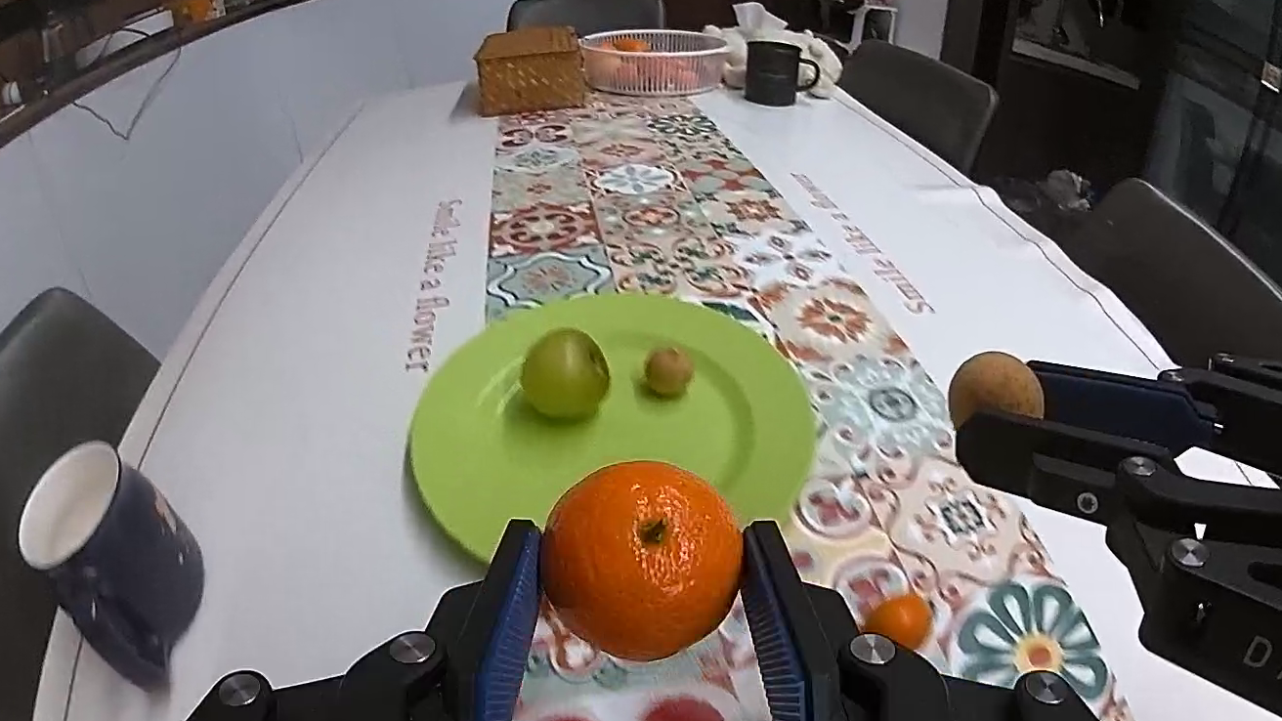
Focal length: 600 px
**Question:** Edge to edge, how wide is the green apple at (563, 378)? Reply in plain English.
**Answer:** Probably around 4.8 cm.

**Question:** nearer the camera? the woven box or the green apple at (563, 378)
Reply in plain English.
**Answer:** The nearer one is the green apple.

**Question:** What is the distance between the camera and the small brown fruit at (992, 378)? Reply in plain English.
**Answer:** I'd say 12.9 cm.

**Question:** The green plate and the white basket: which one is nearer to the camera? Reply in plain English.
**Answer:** It's the green plate.

